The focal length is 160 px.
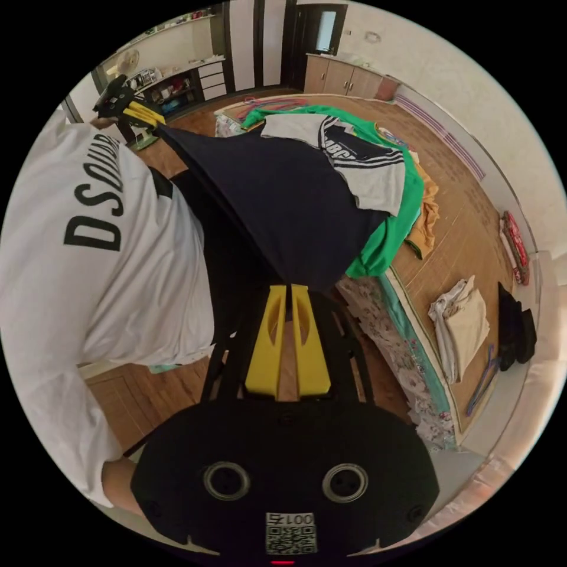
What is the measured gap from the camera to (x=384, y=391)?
802mm

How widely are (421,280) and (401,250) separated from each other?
4.35 inches

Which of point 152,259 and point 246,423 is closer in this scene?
point 246,423

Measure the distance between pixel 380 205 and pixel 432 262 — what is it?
28.4 centimetres

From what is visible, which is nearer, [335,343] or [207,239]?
[335,343]

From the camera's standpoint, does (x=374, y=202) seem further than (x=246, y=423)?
Yes

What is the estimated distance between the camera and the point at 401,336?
1.421ft

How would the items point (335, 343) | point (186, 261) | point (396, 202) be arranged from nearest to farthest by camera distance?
point (335, 343) → point (186, 261) → point (396, 202)

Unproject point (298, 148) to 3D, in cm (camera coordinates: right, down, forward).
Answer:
(3.6, -38.0, 35.3)

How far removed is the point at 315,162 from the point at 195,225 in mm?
334

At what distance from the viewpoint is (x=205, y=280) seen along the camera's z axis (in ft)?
0.87

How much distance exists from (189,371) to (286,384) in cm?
56.2

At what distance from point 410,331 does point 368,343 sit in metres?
0.50

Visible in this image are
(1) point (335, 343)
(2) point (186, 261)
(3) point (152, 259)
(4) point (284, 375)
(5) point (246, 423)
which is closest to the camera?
(5) point (246, 423)

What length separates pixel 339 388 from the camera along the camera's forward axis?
56mm

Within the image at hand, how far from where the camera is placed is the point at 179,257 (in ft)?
0.73

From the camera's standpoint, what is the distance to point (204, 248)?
28.6 cm

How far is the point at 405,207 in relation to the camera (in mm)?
379

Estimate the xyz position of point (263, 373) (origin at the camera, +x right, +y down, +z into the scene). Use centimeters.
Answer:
(-0.9, 3.5, 6.3)

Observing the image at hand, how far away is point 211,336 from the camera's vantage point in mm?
287

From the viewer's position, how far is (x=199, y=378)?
2.599ft

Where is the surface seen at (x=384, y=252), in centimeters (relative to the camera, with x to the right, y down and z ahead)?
(24.8, -9.1, 36.5)

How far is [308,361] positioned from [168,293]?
230 millimetres
